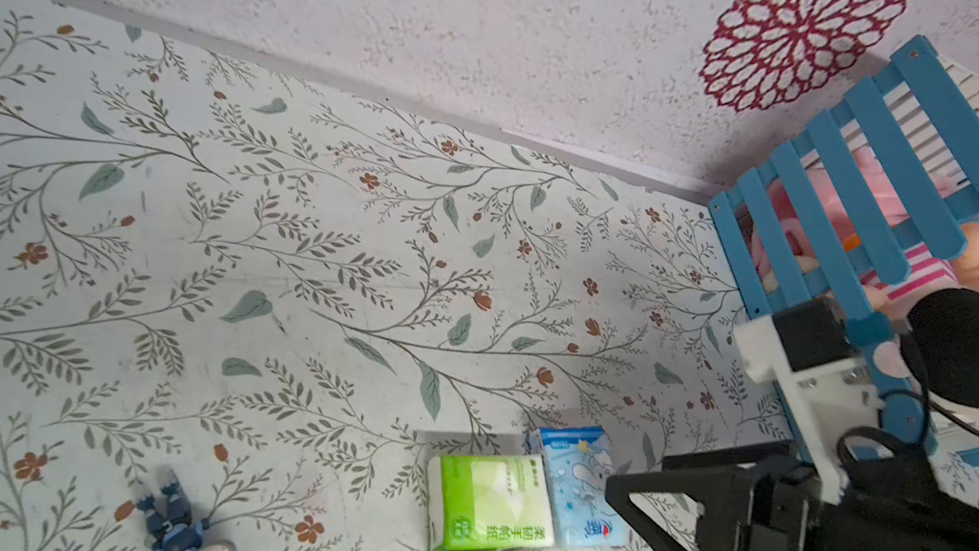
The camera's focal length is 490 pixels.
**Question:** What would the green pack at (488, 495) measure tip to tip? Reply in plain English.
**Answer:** End to end, the green pack at (488, 495) spans about 0.078 meters.

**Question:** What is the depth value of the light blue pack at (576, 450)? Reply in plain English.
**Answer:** Measured from the camera, the light blue pack at (576, 450) is 0.342 meters away.

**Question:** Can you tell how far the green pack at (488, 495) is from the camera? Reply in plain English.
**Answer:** From the lens, the green pack at (488, 495) is about 0.301 meters away.

